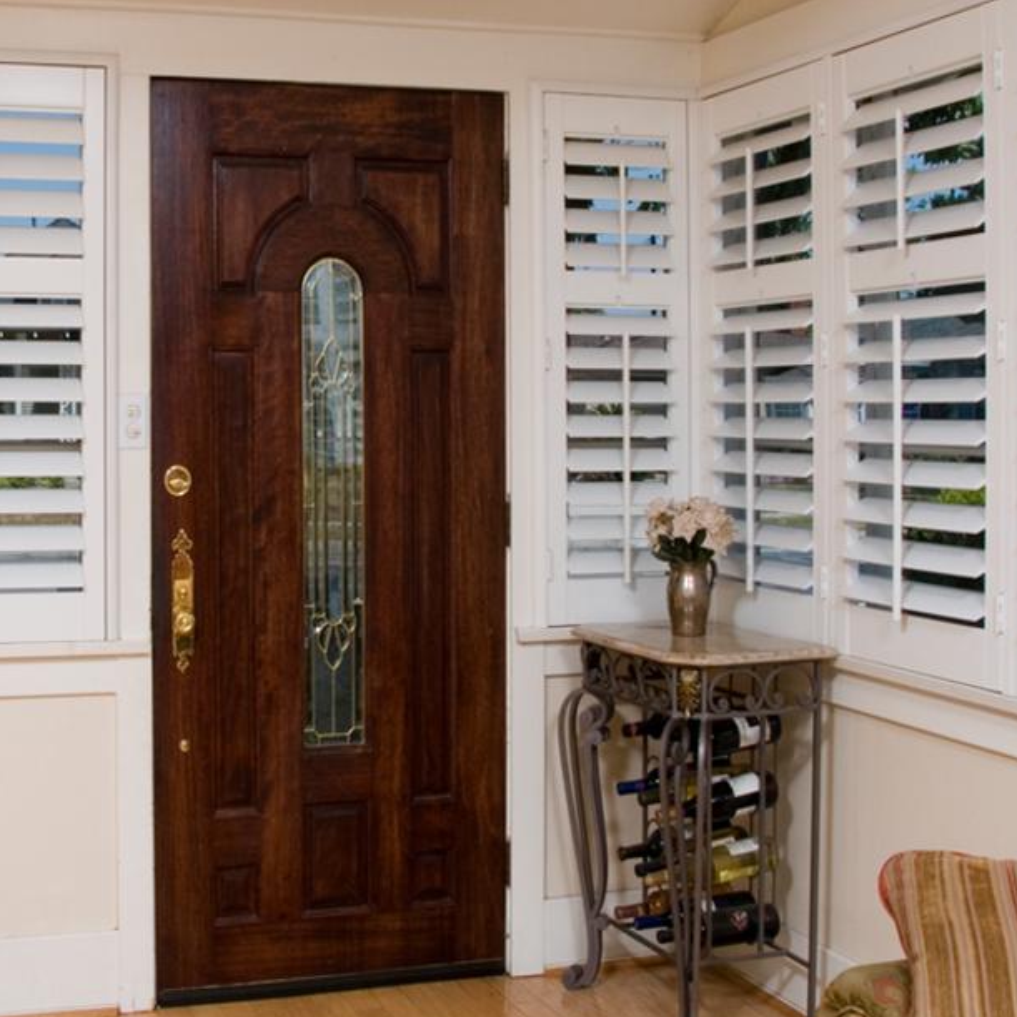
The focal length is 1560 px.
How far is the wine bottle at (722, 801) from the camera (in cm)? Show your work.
Edge pixels: (643, 810), (775, 792)
Physical size ~ 29.9 cm
Apparent size = sqrt((775 - 643)**2 + (810 - 792)**2) = 133 px
Distance from the camera = focal length * physical size / apparent size = 1560 * 29.9 / 133 = 350.7 cm
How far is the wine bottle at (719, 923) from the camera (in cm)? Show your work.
Edge pixels: (630, 930), (778, 916)
Physical size ~ 33.1 cm
Apparent size = sqrt((778 - 630)**2 + (930 - 916)**2) = 149 px
Distance from the camera = focal length * physical size / apparent size = 1560 * 33.1 / 149 = 346.6 cm
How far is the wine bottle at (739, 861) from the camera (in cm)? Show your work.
Edge pixels: (736, 835), (736, 892)
Physical size ~ 12.7 cm
Apparent size = 892 - 835 = 57 px
Distance from the camera = focal length * physical size / apparent size = 1560 * 12.7 / 57 = 347.6 cm
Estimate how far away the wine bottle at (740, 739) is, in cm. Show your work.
Edge pixels: (688, 744), (780, 739)
Physical size ~ 20.8 cm
Apparent size = sqrt((780 - 688)**2 + (744 - 739)**2) = 92 px
Distance from the camera = focal length * physical size / apparent size = 1560 * 20.8 / 92 = 352.7 cm
